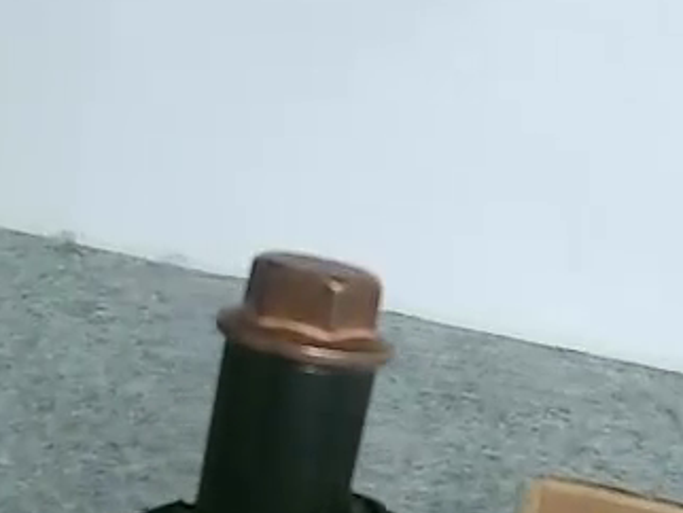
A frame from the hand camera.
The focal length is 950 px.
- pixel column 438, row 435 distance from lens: 39.3 centimetres
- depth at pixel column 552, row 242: 46.5 centimetres
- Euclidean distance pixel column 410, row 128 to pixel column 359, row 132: 2.5 centimetres
